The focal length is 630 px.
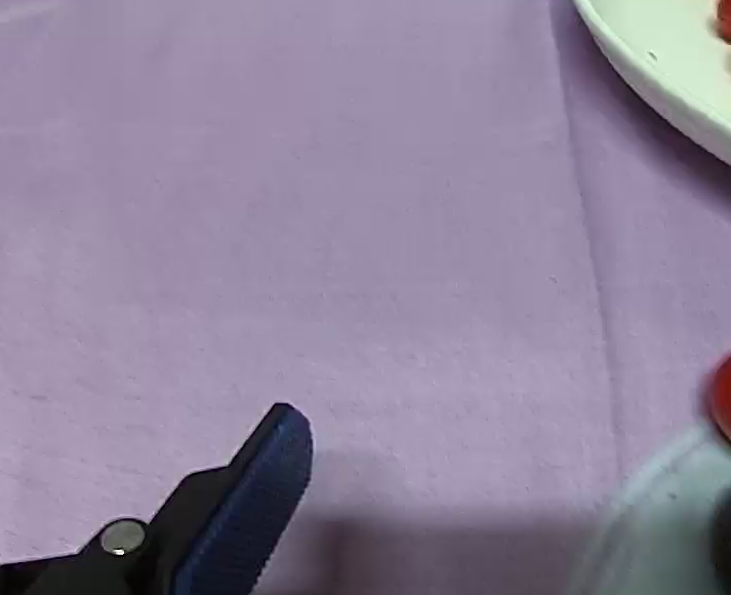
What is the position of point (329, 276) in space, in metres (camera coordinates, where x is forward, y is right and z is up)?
(0.182, -0.010, 0.006)

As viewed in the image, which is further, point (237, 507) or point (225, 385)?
point (225, 385)

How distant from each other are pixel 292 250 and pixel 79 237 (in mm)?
79

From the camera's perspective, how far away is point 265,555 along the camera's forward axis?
0.097m

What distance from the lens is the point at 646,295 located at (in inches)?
6.53

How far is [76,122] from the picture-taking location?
23.8 cm

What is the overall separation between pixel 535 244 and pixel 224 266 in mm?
94

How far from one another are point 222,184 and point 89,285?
0.186ft

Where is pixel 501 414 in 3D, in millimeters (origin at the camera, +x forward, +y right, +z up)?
(153, 33, -30)

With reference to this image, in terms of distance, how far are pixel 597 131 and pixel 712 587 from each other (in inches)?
6.11

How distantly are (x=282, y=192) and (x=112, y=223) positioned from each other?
0.061 metres

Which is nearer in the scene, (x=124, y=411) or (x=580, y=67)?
(x=124, y=411)

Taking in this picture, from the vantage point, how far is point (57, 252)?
0.199 meters

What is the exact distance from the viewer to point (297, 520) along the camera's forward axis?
5.67 inches

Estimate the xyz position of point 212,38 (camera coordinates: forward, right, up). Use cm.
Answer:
(26.3, -7.4, 11.2)

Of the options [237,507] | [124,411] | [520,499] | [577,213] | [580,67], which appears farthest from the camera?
[580,67]

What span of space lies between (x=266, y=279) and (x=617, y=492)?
4.42 inches

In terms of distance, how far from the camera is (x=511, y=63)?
23.2 cm

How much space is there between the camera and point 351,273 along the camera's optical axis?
0.182m

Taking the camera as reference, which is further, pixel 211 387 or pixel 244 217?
pixel 244 217

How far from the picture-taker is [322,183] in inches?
8.05

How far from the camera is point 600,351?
15.8 centimetres

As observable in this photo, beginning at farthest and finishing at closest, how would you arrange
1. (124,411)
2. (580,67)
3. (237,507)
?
(580,67)
(124,411)
(237,507)
